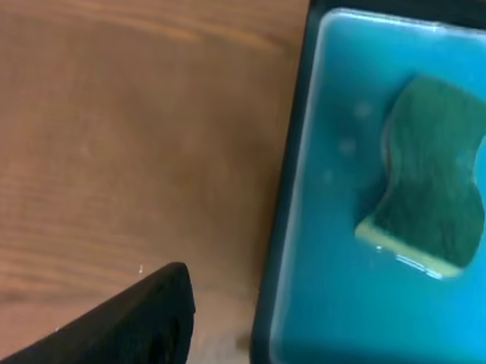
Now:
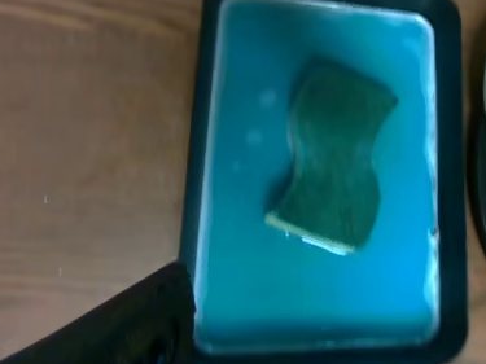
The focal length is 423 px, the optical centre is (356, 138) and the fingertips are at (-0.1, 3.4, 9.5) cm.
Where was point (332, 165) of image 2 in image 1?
[432, 172]
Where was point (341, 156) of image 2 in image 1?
[441, 164]
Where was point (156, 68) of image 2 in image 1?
[254, 77]
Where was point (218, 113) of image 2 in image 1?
[313, 118]
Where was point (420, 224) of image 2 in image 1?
out of view
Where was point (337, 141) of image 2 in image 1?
[437, 149]
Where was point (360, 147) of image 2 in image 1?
[462, 158]
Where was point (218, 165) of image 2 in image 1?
[309, 171]
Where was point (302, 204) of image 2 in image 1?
[399, 211]
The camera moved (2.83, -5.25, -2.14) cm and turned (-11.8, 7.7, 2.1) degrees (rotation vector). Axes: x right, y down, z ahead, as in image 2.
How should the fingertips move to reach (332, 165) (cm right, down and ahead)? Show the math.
Same point in image 1: (432, 172)
Lens distortion: small
Without the rotation = (432, 172) rotated by (11.8, -7.7, -2.1) degrees = (374, 83)
Disparity in y = 83 - 165 = -82 px
Pixels from centre = 83 - 138 = -55 px
Depth = (focal length * move down - pixels from centre * move ahead) / disparity = (423 * (-5.25) - (-55) * (-2.14)) / (-82) = (-2220.75 - 117.7) / (-82) = -2338.45 / (-82) = 28.5 cm
Right of the camera = (x - centre x) * depth / focal length = (332 - 356) * 28.5 / 423 = -1.6 cm
Down from the camera = (y - centre y) * depth / focal length = (165 - 138) * 28.5 / 423 = 1.8 cm
Offset = (right, down, depth) - fingertips = (-1.6, 1.8, 28.5) - (-0.1, 3.4, 9.5) = (-1.5, -1.6, 19.0) cm
Between the fingers? no
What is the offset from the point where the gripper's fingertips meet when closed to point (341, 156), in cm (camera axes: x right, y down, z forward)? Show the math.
Same point in image 1: (441, 164)
Lens distortion: small
Without the rotation = (441, 164) rotated by (11.8, -7.7, -2.1) degrees = (383, 75)
Disparity in y = 75 - 156 = -81 px
Pixels from centre = 75 - 138 = -63 px
Depth = (focal length * move down - pixels from centre * move ahead) / disparity = (423 * (-5.25) - (-63) * (-2.14)) / (-81) = (-2220.75 - 134.82) / (-81) = -2355.57 / (-81) = 29.1 cm
Right of the camera = (x - centre x) * depth / focal length = (341 - 356) * 29.1 / 423 = -1.0 cm
Down from the camera = (y - centre y) * depth / focal length = (156 - 138) * 29.1 / 423 = 1.2 cm
Offset = (right, down, depth) - fingertips = (-1.0, 1.2, 29.1) - (-0.1, 3.4, 9.5) = (-0.9, -2.2, 19.6) cm
Between the fingers? no
